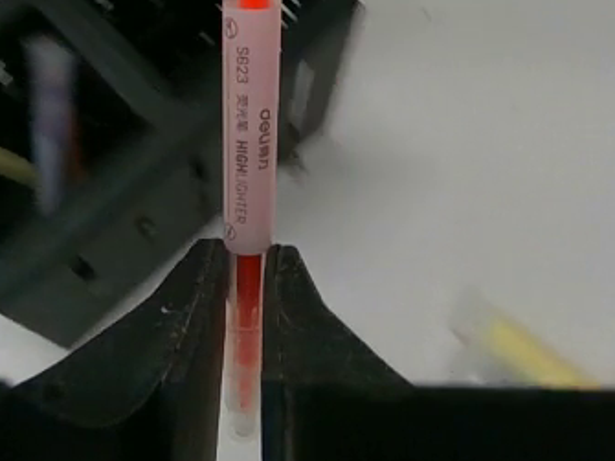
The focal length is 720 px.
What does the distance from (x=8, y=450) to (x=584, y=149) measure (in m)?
0.438

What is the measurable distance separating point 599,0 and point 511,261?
0.193 meters

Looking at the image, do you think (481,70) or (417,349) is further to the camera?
(481,70)

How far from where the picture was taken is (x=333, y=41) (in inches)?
12.12

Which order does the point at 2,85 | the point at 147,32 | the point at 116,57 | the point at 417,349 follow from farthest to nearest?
the point at 417,349
the point at 147,32
the point at 2,85
the point at 116,57

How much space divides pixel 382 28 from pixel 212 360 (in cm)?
35.7

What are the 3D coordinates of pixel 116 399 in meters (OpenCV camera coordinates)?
(-0.019, 0.017, 0.072)

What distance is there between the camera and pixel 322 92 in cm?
35.9

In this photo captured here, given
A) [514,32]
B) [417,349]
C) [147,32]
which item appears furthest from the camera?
[514,32]

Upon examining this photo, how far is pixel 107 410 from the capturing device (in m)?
0.067

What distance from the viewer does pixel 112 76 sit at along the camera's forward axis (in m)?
0.277

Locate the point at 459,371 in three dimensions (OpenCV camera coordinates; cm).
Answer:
(7.9, 7.3, 38.3)

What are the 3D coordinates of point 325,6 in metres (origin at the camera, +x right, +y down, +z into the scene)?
(0.008, -0.094, 0.296)

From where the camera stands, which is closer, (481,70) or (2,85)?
(2,85)

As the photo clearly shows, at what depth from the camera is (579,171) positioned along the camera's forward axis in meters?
0.430

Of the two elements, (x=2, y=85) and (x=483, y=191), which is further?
(x=483, y=191)

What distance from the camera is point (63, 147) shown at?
304mm

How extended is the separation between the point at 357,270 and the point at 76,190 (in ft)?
0.594

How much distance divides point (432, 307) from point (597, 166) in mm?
136

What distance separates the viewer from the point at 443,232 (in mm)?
410

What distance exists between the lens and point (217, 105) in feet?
0.912

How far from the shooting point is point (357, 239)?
40.4 centimetres

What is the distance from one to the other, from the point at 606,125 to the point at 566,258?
0.091 metres
